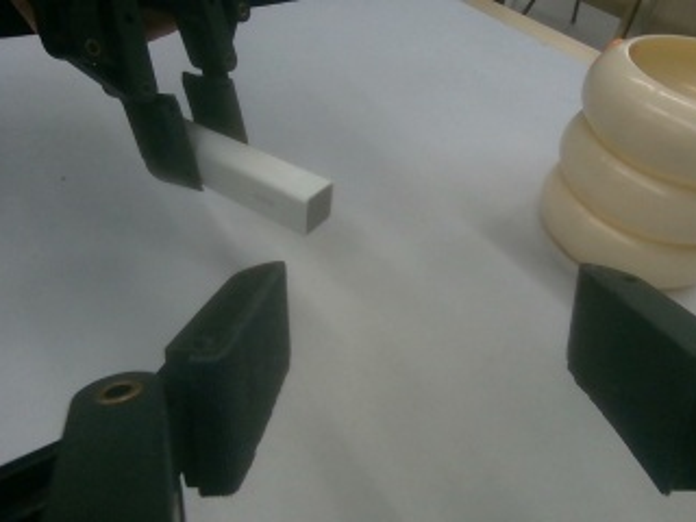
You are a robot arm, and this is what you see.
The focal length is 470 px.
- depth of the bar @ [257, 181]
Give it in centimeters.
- It's roughly 20.4 centimeters from the lens.
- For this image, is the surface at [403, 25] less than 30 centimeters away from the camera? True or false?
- False
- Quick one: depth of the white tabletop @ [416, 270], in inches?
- Depth: 9.8 inches.
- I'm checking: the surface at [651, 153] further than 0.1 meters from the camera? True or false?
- True
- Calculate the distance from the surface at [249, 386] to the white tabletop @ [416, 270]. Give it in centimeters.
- I get 18.1 centimeters.
